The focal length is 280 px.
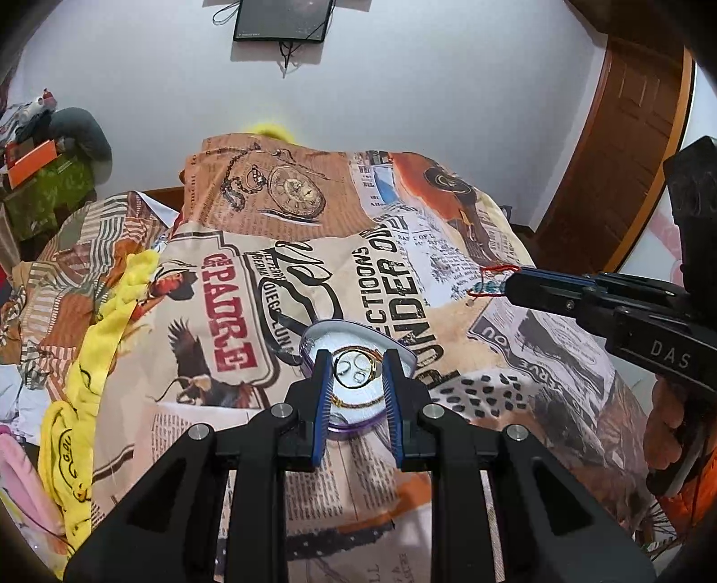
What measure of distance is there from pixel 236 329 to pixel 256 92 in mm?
1242

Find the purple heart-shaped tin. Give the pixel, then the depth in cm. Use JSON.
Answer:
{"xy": [358, 420], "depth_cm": 18.5}

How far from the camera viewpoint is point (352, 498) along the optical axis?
15.8 cm

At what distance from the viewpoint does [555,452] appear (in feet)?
0.537

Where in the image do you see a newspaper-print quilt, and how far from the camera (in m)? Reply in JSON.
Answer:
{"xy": [403, 250], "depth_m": 0.393}

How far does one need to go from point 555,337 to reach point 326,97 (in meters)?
1.312

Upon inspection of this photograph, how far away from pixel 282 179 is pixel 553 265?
207.1cm

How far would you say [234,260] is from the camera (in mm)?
300

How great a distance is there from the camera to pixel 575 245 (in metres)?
1.521

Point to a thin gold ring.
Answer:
(356, 371)

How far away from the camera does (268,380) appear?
22.5 centimetres

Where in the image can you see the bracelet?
(488, 282)

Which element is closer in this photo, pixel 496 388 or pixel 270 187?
pixel 496 388

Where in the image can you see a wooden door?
(628,147)

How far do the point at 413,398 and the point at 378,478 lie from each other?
0.442ft

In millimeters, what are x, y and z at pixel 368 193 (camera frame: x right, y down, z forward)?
(24, -241, 654)

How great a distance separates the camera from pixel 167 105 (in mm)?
841

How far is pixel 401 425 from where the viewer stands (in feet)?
0.249

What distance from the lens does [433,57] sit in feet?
3.218

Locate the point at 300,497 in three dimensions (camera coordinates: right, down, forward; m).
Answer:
(-0.041, 0.144, 0.152)

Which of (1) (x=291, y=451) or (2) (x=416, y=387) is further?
(2) (x=416, y=387)

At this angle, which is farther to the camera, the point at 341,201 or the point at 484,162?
the point at 484,162
